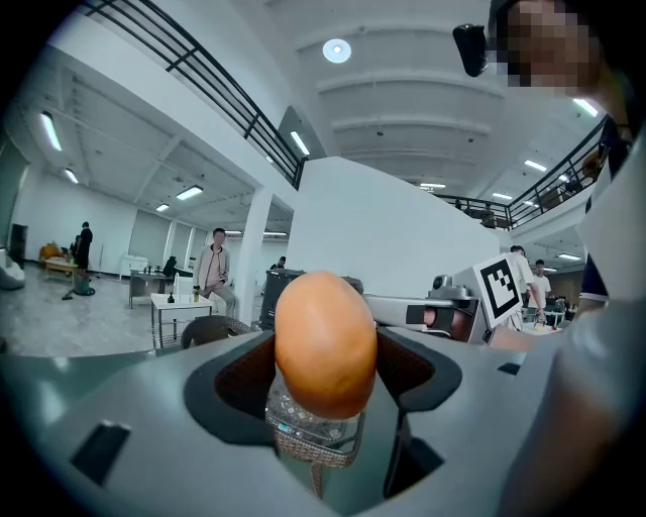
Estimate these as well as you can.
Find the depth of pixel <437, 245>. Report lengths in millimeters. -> 2085 millimeters from the camera.
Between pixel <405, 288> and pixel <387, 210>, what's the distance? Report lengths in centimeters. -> Straight line: 131.4 centimeters.
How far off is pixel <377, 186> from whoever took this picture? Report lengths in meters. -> 2.538 meters.
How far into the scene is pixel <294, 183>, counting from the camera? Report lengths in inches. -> I'd say 124.3 inches.
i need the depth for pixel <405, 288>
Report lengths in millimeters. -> I'd estimate 2161 millimeters.
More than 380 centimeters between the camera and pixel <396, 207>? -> no
